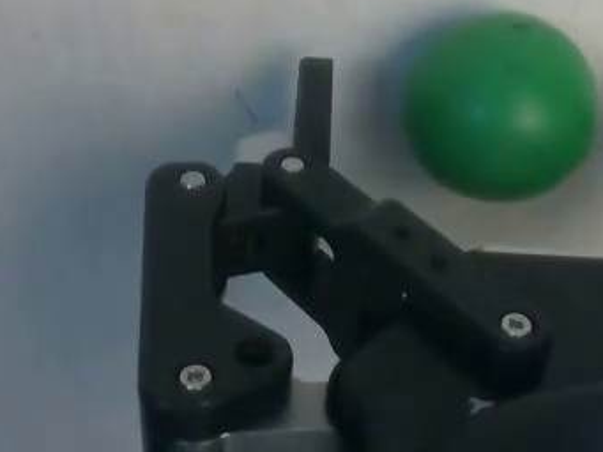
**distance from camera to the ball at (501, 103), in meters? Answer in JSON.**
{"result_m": 0.224}

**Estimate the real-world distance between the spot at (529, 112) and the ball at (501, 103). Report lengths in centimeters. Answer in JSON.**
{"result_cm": 0.6}

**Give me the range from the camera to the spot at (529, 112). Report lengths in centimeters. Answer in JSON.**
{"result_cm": 22.3}

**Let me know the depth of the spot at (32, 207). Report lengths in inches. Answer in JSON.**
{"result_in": 11.0}

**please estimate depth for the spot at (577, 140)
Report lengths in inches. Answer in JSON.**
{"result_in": 9.0}

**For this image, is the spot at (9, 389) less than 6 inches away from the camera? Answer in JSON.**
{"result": false}

